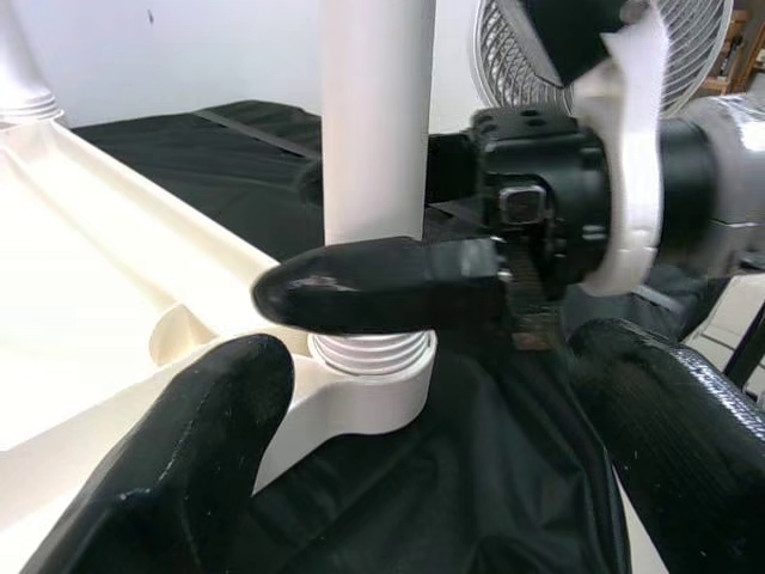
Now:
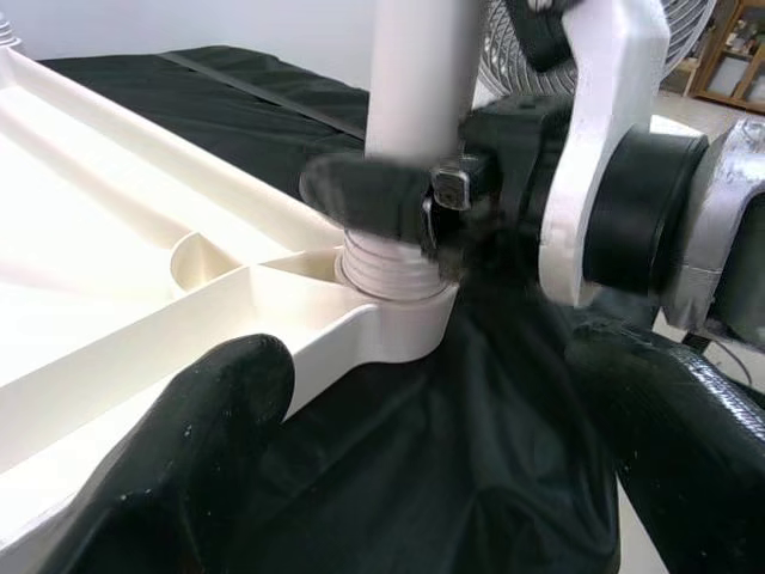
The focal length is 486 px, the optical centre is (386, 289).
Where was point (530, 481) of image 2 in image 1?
[534, 529]
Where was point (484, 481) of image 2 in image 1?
[488, 529]
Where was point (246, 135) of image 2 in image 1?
[270, 188]
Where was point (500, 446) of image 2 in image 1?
[505, 493]
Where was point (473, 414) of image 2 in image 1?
[480, 460]
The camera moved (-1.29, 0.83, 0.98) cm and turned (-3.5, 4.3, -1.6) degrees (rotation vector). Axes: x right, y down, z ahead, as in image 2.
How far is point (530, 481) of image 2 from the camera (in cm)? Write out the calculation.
Match in image 1: (534, 529)
Lens distortion: small
Corrected for the turn = (534, 529) rotated by (3.5, -4.3, 1.6) degrees = (486, 492)
Parallax in x = 486 - 530 = -44 px
Pixels from centre = 486 - 386 = 100 px
Depth = (focal length * move right - pixels from centre * move ahead) / parallax = (486 * (-1.29) - 100 * 0.98) / (-44) = (-626.94 - 98) / (-44) = -724.94 / (-44) = 16.5 cm
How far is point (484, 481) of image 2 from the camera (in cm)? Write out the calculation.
Match in image 1: (488, 529)
Lens distortion: small
Corrected for the turn = (488, 529) rotated by (3.5, -4.3, 1.6) degrees = (442, 493)
Parallax in x = 442 - 484 = -42 px
Pixels from centre = 442 - 386 = 56 px
Depth = (focal length * move right - pixels from centre * move ahead) / parallax = (486 * (-1.29) - 56 * 0.98) / (-42) = (-626.94 - 54.88) / (-42) = -681.82 / (-42) = 16.2 cm
